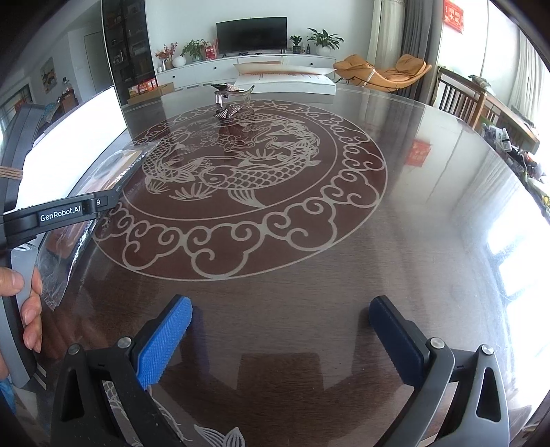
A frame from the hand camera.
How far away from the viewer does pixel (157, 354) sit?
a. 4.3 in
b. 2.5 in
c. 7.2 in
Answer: b
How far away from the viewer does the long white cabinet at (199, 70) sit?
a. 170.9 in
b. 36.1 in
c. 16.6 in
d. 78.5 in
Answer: d
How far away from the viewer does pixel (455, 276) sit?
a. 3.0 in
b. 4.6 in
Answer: b
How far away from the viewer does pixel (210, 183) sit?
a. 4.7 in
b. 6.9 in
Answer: b
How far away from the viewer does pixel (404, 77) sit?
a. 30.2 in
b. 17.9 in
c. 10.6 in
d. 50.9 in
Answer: d
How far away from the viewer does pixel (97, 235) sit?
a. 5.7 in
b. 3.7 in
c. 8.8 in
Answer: a
